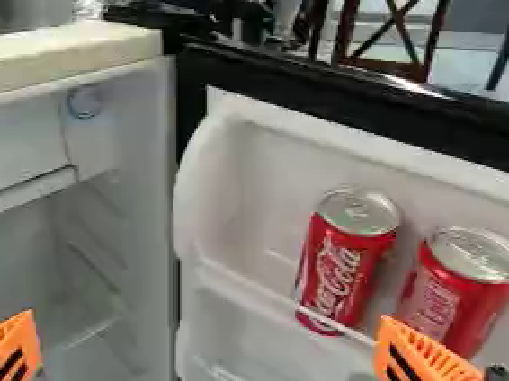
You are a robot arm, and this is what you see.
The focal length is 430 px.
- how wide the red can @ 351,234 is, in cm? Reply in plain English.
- 4.7 centimeters
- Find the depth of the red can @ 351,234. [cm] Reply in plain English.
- About 26.6 centimeters from the camera.
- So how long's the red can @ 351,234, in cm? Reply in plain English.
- It's 9.2 centimeters long.
